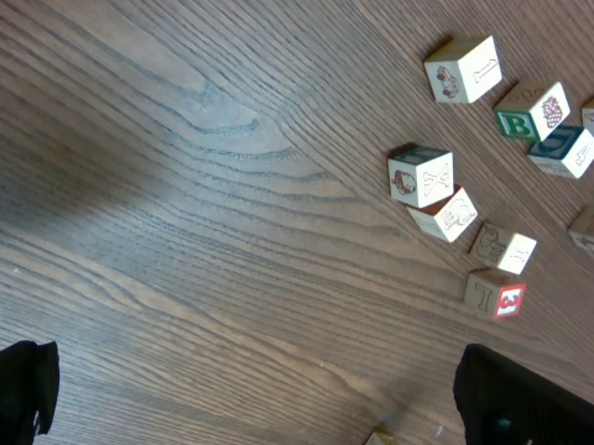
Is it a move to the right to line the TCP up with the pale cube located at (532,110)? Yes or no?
yes
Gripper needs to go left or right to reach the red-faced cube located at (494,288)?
right
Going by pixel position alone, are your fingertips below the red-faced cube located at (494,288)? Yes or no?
yes
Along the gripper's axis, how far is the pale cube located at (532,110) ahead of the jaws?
~21.2 centimetres
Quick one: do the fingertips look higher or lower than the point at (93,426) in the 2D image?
higher
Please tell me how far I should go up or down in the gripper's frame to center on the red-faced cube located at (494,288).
12.0 centimetres down
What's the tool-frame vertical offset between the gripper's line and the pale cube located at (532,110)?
2.2 centimetres up
